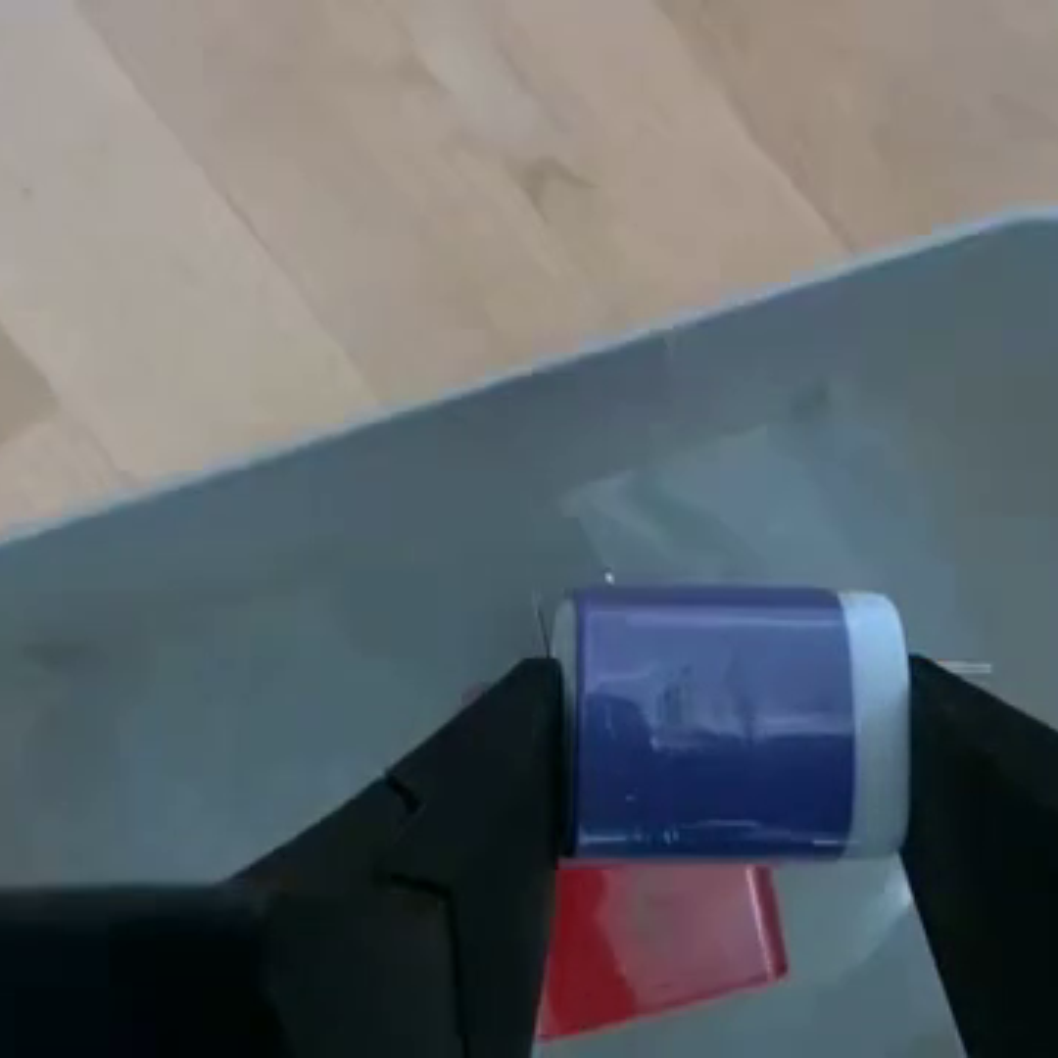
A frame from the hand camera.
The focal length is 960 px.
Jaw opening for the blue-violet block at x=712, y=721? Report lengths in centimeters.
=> approximately 3.3 cm
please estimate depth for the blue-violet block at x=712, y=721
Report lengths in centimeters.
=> approximately 9.1 cm
